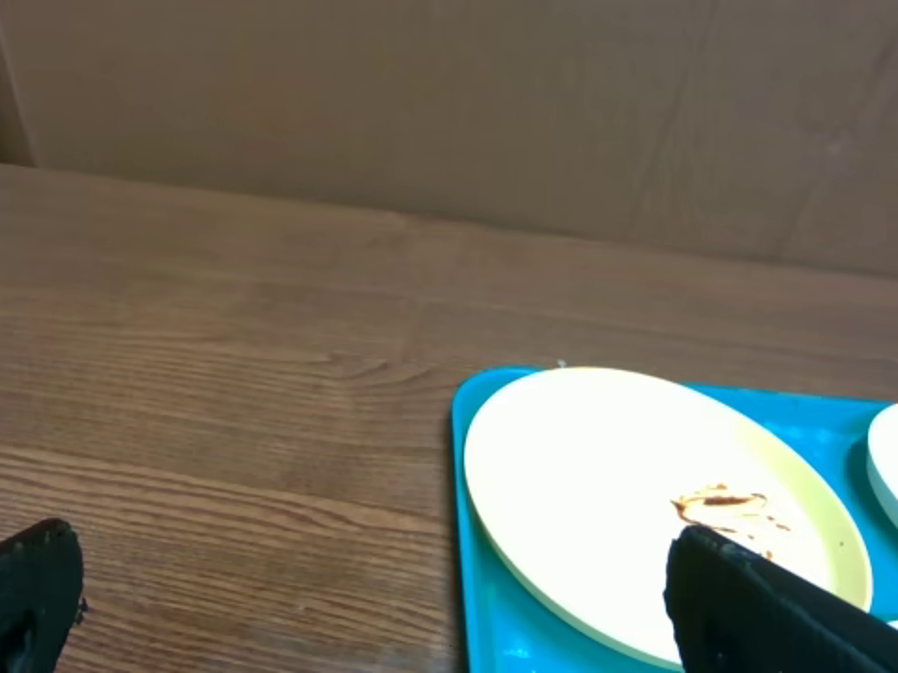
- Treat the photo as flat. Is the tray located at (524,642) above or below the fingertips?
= Below
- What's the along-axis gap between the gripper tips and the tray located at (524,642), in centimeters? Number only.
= 10.0
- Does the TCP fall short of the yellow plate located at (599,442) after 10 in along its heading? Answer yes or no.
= No
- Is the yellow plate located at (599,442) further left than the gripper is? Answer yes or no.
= No
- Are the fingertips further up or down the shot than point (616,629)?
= Up
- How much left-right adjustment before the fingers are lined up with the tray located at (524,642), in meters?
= right: 0.063
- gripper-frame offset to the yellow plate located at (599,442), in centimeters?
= right: 12.8, then down: 13.3, then forward: 21.3
